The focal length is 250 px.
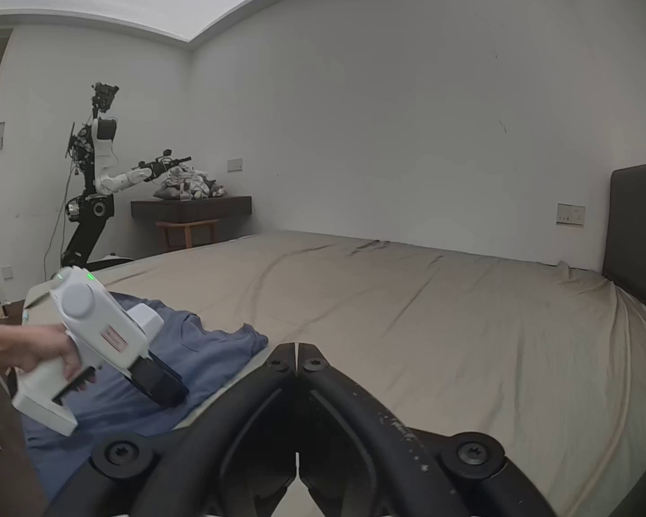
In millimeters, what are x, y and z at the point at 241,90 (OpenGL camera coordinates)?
(-614, 1293, -1608)

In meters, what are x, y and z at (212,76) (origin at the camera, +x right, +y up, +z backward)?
(-0.962, 1.607, -1.721)

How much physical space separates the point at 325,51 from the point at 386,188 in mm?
958

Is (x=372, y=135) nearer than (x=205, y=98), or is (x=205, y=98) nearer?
(x=372, y=135)

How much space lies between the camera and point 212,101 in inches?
70.17

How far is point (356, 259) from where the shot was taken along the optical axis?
1.049 m

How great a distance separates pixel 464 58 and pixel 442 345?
1.349m

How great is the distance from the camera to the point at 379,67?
1.124m

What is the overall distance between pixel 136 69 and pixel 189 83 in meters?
0.591

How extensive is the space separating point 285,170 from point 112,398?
1551 mm

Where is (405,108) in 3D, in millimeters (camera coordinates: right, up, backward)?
(446, 769, -1131)

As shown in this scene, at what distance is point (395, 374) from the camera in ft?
1.270

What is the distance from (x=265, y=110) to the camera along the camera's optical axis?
154.7cm

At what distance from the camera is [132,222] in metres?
1.783

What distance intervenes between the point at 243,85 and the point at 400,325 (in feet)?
6.443

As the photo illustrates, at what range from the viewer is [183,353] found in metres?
0.387

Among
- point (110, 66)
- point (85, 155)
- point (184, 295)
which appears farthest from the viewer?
point (110, 66)

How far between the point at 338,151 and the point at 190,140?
1.575 m

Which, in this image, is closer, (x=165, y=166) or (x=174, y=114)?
(x=165, y=166)

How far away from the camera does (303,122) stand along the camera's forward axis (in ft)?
4.710

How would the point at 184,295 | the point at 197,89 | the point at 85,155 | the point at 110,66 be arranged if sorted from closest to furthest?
1. the point at 184,295
2. the point at 85,155
3. the point at 110,66
4. the point at 197,89

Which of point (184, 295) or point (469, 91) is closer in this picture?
point (184, 295)

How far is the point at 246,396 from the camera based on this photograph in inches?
2.82
